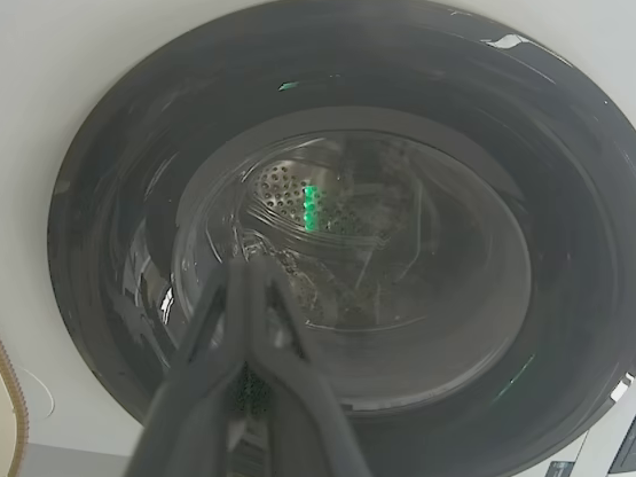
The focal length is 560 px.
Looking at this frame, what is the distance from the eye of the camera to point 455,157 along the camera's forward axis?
0.395m

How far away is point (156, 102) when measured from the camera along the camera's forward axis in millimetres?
350

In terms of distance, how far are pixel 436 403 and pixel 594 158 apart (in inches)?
10.62

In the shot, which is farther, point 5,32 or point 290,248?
point 290,248

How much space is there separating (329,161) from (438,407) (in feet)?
0.795

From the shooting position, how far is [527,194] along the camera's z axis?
1.316 ft

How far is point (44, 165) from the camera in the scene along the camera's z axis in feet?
1.354

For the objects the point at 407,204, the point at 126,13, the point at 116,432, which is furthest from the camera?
the point at 116,432

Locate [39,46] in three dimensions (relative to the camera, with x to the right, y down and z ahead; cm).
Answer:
(-18.7, -12.8, 35.1)

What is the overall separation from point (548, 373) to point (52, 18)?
45.0 centimetres

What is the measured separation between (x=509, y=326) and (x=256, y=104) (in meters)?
0.275

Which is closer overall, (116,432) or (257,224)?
(257,224)

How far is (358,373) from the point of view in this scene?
0.559 m

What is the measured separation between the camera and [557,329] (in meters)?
0.455

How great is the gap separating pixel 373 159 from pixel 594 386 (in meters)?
0.242

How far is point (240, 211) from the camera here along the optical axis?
1.574ft

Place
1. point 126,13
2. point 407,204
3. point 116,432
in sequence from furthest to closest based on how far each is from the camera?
point 116,432 > point 407,204 > point 126,13

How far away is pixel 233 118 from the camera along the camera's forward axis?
1.196ft

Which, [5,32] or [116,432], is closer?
[5,32]

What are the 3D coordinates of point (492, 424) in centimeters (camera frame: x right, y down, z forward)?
(14.4, 15.6, 51.4)

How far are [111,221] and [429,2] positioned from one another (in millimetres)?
263

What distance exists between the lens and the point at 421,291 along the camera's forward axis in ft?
1.677

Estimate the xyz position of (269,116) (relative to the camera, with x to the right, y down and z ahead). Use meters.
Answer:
(-0.032, -0.081, 0.368)
